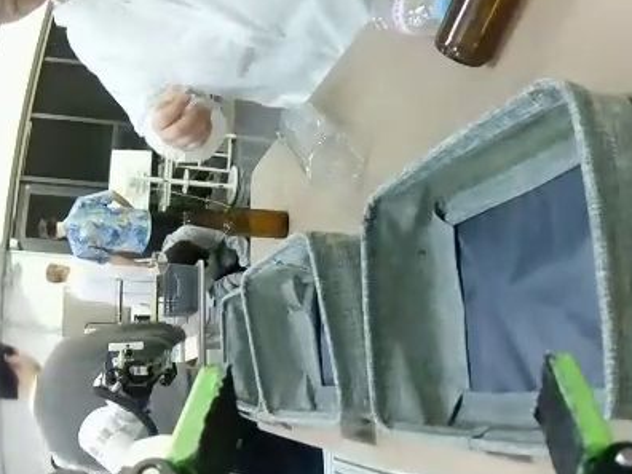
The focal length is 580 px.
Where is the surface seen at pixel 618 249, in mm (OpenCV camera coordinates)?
(158, 8, 273)

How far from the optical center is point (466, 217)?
51.5 centimetres

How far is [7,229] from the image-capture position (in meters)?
5.620

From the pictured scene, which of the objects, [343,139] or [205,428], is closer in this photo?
[205,428]

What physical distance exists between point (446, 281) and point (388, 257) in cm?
6.0

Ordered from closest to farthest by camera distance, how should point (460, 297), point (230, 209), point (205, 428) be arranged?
1. point (205, 428)
2. point (460, 297)
3. point (230, 209)

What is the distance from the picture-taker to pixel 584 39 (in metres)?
0.384

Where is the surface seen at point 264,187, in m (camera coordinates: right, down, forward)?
(-0.113, -0.106, 1.234)

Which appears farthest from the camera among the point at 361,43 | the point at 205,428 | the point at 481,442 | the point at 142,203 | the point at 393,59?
the point at 142,203

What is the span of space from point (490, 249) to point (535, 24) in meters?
0.199

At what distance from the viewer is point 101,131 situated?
20.627 feet

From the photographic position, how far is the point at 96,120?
630.4 centimetres

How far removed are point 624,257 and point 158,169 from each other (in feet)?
18.632

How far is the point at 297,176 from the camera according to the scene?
102.4cm

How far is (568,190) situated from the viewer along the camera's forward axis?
15.40 inches

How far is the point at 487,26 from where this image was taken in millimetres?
460

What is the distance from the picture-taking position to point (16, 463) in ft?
15.850

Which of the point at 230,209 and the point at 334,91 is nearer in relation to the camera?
the point at 334,91

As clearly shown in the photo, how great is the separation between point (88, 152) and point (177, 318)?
4342 millimetres

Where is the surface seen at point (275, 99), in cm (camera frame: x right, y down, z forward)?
(-7.8, -25.4, 105.0)

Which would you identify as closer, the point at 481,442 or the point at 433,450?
the point at 481,442

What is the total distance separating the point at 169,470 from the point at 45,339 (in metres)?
6.162

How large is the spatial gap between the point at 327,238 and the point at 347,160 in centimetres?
21.3
